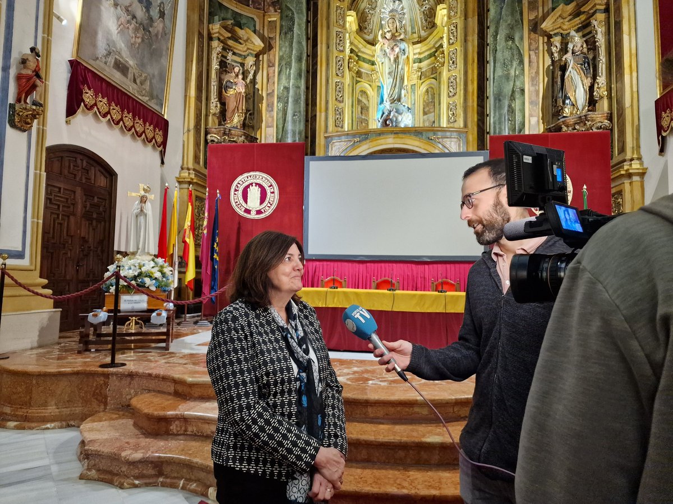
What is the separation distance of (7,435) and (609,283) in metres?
4.67

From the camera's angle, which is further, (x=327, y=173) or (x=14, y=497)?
(x=327, y=173)

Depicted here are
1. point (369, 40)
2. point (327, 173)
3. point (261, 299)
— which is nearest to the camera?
point (261, 299)

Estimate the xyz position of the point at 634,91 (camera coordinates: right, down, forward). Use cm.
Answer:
(570, -308, 856)

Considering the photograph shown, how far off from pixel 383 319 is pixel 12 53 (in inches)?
214

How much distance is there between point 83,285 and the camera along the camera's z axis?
7.20m

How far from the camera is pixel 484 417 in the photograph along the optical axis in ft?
4.48

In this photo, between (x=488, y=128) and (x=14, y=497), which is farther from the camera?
(x=488, y=128)

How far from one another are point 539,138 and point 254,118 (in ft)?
24.2

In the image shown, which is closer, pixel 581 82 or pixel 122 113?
pixel 122 113

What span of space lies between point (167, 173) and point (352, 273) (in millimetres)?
5217

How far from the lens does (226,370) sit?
157cm

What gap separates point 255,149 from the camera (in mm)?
6992

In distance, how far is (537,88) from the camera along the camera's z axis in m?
10.7

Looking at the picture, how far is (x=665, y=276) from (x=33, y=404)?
192 inches

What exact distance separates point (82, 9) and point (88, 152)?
6.91 feet

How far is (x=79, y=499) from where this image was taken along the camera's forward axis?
2.75 m

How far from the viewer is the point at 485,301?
1.48 m

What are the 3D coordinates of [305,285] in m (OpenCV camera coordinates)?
(-0.48, 0.51, 6.89)

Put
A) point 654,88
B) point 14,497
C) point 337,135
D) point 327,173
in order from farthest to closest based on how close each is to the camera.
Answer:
point 337,135
point 654,88
point 327,173
point 14,497

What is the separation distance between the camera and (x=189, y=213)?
8.40 metres

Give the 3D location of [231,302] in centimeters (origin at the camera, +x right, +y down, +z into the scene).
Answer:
(-43, 21, 182)

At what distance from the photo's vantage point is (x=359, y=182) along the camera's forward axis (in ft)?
21.9
